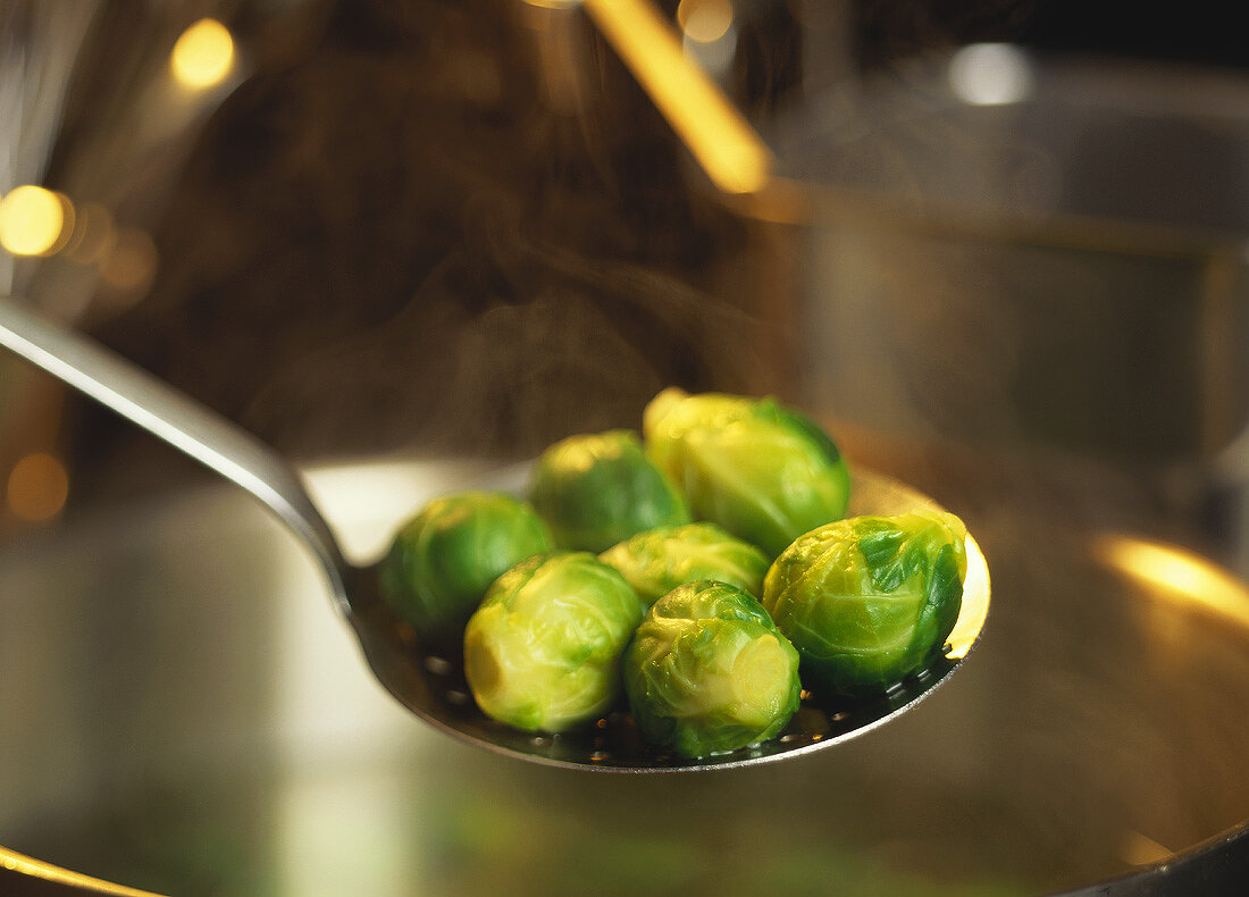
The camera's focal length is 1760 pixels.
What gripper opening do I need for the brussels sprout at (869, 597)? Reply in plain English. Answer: Around 2.9 centimeters across.
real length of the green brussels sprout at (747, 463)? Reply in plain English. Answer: It's 4.3 centimeters long.
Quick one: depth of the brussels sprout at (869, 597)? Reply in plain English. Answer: Roughly 29.7 centimeters.
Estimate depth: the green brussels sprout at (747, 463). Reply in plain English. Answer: It's roughly 33.9 centimeters from the lens.
